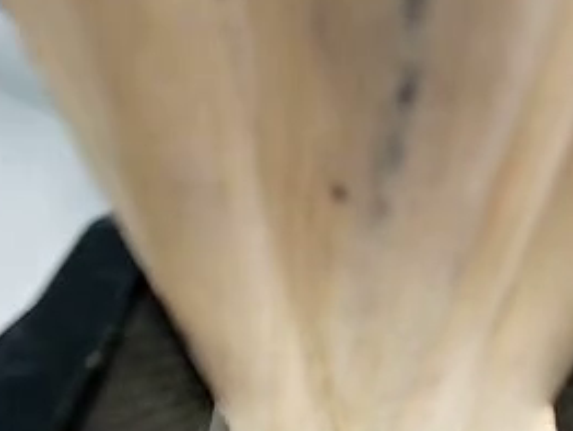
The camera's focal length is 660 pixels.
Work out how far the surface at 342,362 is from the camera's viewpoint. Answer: 68 millimeters
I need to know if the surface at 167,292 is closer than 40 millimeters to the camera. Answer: no
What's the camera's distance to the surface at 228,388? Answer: 77 millimeters
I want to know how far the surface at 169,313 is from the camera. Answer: 69 millimeters
